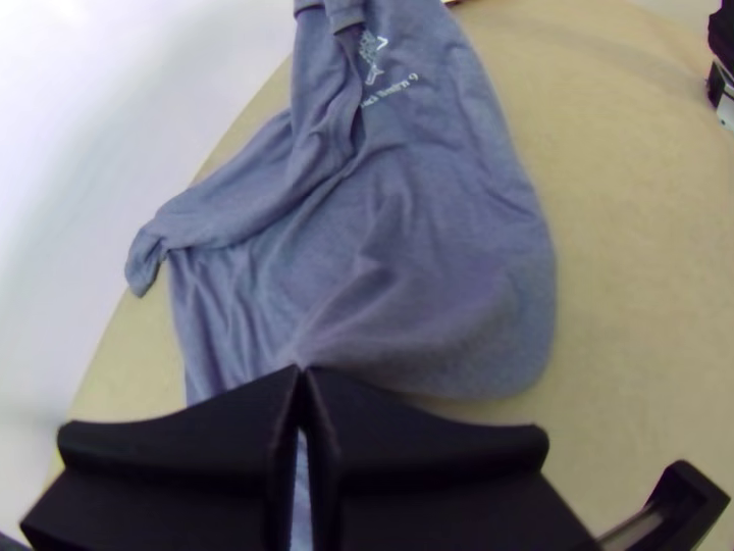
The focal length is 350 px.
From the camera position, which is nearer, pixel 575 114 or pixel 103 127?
pixel 575 114

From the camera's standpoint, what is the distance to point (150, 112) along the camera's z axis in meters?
0.39

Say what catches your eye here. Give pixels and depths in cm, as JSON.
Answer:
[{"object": "t-shirt", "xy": [448, 235], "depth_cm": 27.2}]

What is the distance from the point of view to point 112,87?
321 mm

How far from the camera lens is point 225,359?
11.31 inches

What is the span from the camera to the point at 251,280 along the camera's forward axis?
12.04 inches

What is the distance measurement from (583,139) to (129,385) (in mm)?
538

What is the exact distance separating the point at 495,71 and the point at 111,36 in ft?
1.59

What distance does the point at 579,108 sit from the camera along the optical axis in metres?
0.30

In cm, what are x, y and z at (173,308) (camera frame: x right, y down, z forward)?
(-19.3, 3.4, 31.5)

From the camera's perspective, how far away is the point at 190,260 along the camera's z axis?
0.33m

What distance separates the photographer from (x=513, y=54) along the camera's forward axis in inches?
13.78

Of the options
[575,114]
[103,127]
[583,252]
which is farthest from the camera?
[103,127]

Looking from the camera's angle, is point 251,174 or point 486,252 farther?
point 251,174

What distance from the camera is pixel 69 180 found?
313 mm

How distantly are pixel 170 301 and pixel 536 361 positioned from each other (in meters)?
0.34

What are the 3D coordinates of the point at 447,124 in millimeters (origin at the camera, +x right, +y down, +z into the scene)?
(79, -139, 304)

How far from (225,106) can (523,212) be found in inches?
18.88
